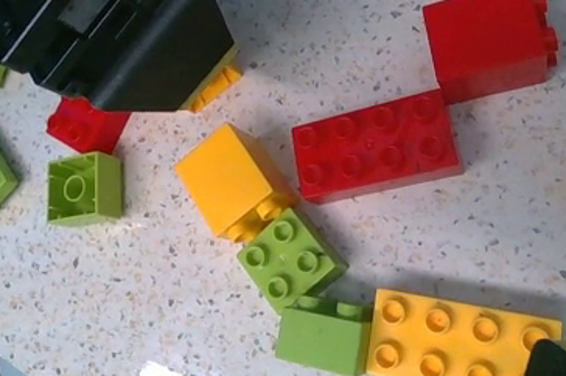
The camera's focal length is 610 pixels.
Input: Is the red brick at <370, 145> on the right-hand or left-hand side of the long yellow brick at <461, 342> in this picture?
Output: Left
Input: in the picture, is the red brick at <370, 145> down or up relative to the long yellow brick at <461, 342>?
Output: Up
